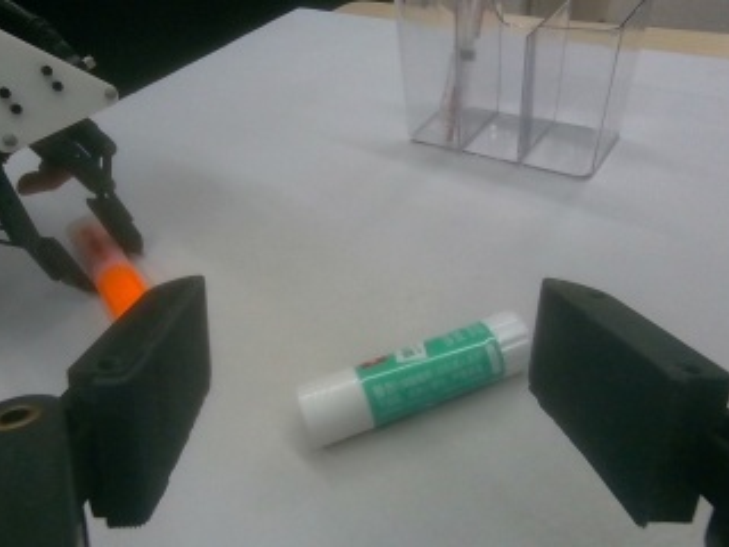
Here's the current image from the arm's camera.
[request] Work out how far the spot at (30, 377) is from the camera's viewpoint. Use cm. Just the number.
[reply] 24.9
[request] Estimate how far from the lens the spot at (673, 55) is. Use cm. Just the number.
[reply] 39.6
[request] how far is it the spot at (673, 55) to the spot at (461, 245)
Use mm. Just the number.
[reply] 264
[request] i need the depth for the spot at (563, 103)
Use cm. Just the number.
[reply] 27.8
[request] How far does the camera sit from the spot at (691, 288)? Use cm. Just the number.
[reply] 23.8
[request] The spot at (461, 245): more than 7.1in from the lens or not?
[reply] yes
